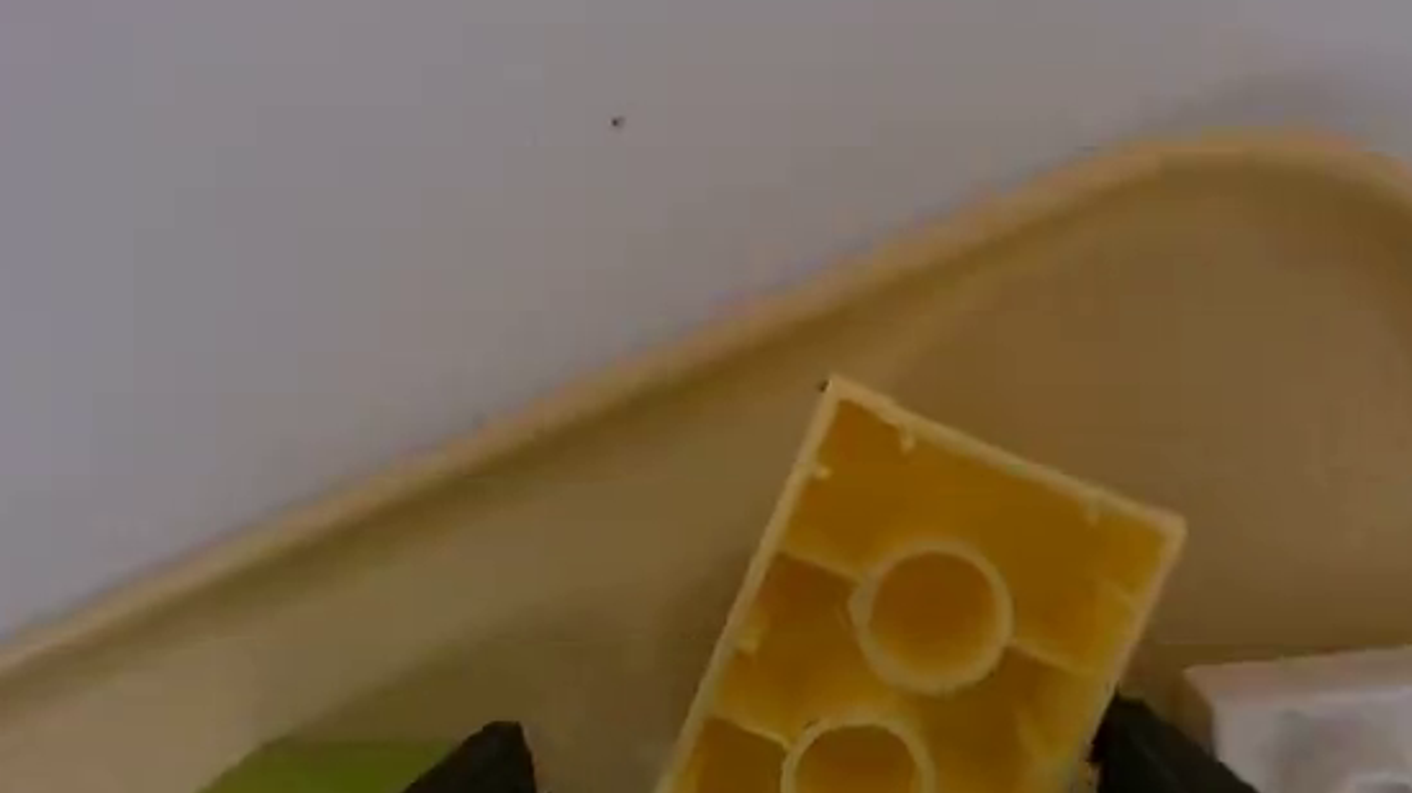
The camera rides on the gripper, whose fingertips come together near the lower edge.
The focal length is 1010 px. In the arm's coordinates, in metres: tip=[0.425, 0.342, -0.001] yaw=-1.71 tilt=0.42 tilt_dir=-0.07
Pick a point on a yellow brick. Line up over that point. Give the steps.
Yellow brick: pixel (910, 686)
Where the gripper would land: (818, 766)
Offset right in the picture ~ 0.008 m
Offset up in the picture ~ 0.013 m
Picture right, in the arm's axes = (cos(yaw), sin(yaw)) = (cos(-1.71), sin(-1.71)) = (-0.139, -0.990)
Picture up, in the arm's axes = (-sin(yaw), cos(yaw)) = (0.990, -0.139)
Move = offset right * picture right + offset up * picture up = 0.008 * (-0.139, -0.990) + 0.013 * (0.990, -0.139) = (0.012, -0.010) m
New position = tip + move = (0.425, 0.342) + (0.012, -0.010) = (0.437, 0.332) m
Length of the move = sqrt(0.012**2 + (-0.010)**2) = 0.016 m
Lined up already (within 0.02 m)? 0.016 < 0.02, so yes
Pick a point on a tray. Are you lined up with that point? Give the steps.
Tray: pixel (1254, 162)
Where the gripper would land: (818, 766)
Offset right in the picture ~ 0.044 m
Offset up in the picture ~ 0.058 m
Picture right, in the arm's axes = (cos(yaw), sin(yaw)) = (cos(-1.71), sin(-1.71)) = (-0.139, -0.990)
Picture up, in the arm's axes = (-sin(yaw), cos(yaw)) = (0.990, -0.139)
Move = offset right * picture right + offset up * picture up = 0.044 * (-0.139, -0.990) + 0.058 * (0.990, -0.139) = (0.051, -0.052) m
New position = tip + move = (0.425, 0.342) + (0.051, -0.052) = (0.476, 0.290) m
Length of the move = sqrt(0.051**2 + (-0.052)**2) = 0.073 m
Lined up (within 0.02 m)? 0.073 >= 0.02, so no
